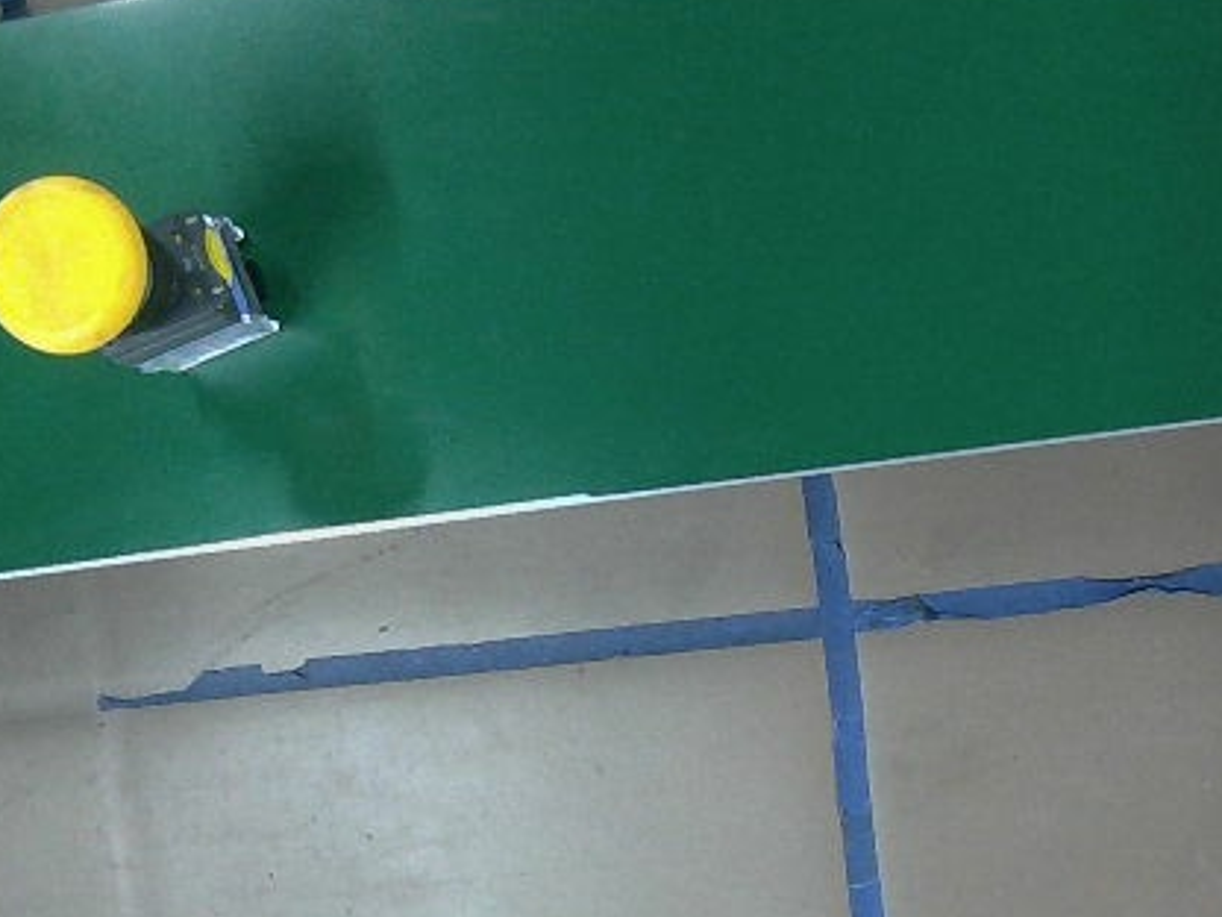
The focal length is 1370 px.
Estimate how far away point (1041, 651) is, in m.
0.42
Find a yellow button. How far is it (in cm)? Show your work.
Location: (60, 245)
Edge pixels: (63, 177), (63, 354)
Span in the image = 354 − 177 = 177 px
Actual span ≈ 3.8 cm
Distance = focal length × actual span ÷ span in the image = 1370 × 3.8 ÷ 177 = 29.4 cm
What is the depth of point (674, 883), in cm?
44.3
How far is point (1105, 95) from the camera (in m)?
0.34
